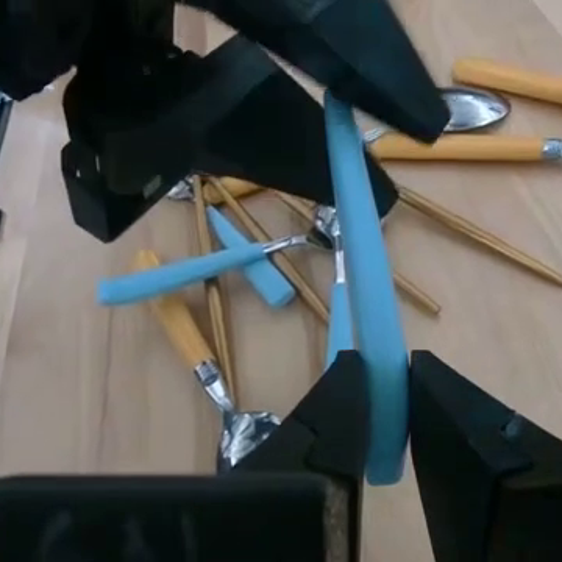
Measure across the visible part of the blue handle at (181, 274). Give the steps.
Actual size ≈ 8.7 cm
Edge pixels: (96, 296), (265, 254)
Apparent size = √((265 − 96)² + (296 − 254)²) = 174 px
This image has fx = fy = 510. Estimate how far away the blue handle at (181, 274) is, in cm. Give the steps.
Distance = focal length × actual size / apparent size = 510 × 8.7 / 174 = 25.5 cm
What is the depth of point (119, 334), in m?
0.278
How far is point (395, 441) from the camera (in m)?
0.095
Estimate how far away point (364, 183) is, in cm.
11.7
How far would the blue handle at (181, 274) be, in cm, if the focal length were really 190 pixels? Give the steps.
Distance = focal length × actual size / apparent size = 190 × 8.7 / 174 = 9.5 cm
